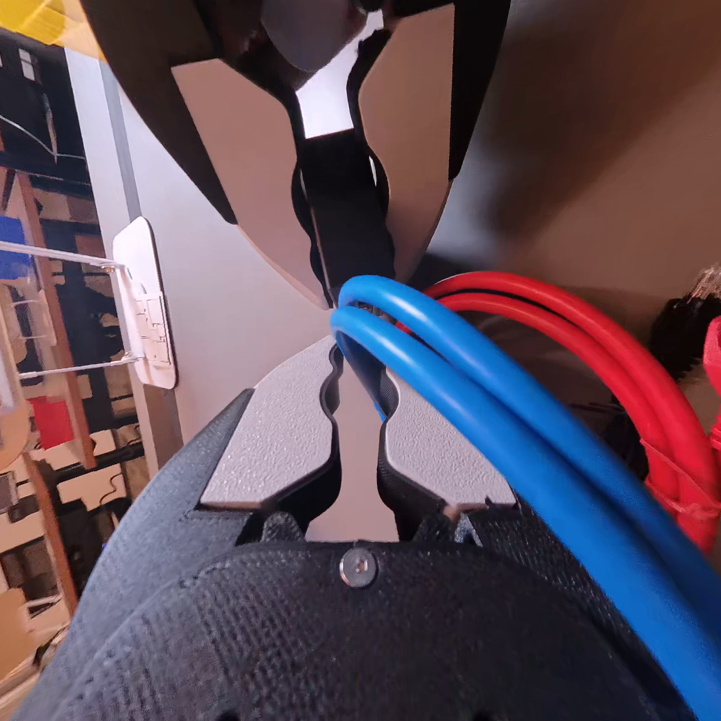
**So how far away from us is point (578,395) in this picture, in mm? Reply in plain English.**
Point (578,395) lies at roughly 130 mm from the camera.

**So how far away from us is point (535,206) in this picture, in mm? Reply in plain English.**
Point (535,206) lies at roughly 128 mm from the camera.

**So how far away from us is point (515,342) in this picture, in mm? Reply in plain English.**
Point (515,342) lies at roughly 142 mm from the camera.

